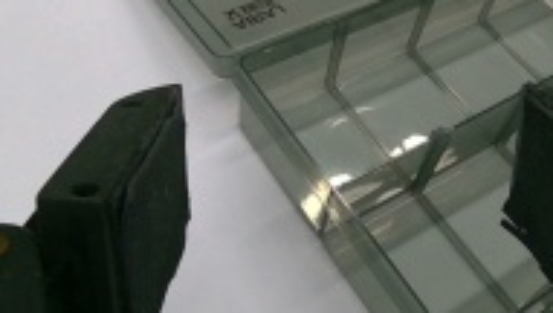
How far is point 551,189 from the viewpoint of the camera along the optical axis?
94 mm

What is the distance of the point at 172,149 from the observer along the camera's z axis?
97 millimetres

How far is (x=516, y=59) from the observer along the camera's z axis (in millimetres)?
306

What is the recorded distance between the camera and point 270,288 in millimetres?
230

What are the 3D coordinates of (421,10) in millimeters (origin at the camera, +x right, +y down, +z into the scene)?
(66, -67, 280)

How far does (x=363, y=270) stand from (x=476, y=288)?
4.5cm

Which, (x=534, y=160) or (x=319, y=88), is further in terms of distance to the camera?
(x=319, y=88)

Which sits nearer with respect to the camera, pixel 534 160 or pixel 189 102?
pixel 534 160

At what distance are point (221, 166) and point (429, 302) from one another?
97 mm

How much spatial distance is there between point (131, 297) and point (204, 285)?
0.501 ft

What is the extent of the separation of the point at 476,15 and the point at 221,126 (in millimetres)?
145

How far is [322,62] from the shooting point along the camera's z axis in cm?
26.8

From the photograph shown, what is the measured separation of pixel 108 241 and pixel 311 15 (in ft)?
0.799

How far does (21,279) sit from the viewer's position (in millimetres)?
70

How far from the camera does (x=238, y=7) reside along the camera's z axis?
0.290 meters

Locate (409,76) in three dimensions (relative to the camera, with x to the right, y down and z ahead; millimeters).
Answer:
(63, -38, 292)

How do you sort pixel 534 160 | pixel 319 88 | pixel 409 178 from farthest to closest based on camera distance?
pixel 319 88, pixel 409 178, pixel 534 160

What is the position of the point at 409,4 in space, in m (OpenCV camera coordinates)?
(0.058, -0.067, 0.270)

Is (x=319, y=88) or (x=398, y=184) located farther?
(x=319, y=88)

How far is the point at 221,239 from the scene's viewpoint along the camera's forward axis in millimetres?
240

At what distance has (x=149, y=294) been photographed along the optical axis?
0.283 feet

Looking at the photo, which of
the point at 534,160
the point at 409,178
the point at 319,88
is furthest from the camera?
the point at 319,88
